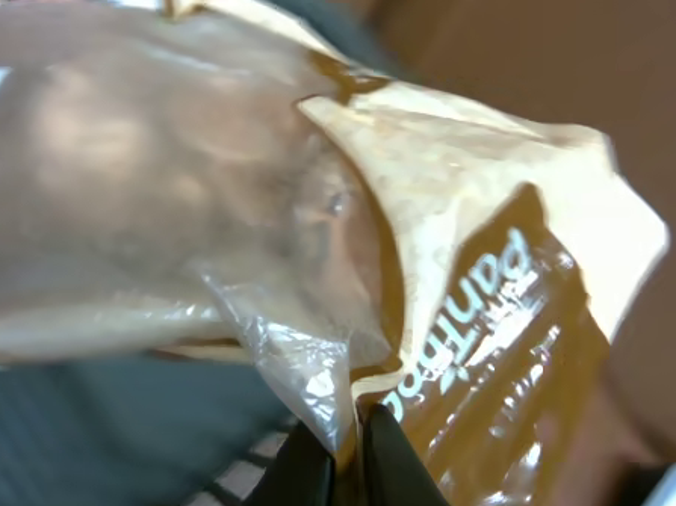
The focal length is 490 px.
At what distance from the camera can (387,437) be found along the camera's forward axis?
76 mm

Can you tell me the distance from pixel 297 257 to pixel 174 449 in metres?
0.386

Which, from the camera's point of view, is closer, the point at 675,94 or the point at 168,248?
the point at 168,248

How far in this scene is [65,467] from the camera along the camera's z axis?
398 mm

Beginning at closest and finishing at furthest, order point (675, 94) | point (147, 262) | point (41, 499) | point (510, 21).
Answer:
1. point (147, 262)
2. point (41, 499)
3. point (675, 94)
4. point (510, 21)

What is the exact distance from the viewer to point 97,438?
1.351 feet

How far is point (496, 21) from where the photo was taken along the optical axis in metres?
0.554

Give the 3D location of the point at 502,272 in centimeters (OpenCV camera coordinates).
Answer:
(4.1, 0.5, 12.0)

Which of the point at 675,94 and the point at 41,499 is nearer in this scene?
the point at 41,499

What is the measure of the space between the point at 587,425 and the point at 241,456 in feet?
1.452

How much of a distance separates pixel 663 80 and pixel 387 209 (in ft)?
1.536

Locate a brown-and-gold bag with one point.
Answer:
(170, 206)

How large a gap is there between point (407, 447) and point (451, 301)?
44 mm

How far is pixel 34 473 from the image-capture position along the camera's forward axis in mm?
390

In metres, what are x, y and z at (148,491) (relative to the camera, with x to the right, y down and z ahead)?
(-0.156, 0.198, 0.409)

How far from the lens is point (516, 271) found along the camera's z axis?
0.123 metres

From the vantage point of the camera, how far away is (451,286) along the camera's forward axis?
110mm

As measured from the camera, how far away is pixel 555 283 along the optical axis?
0.430ft
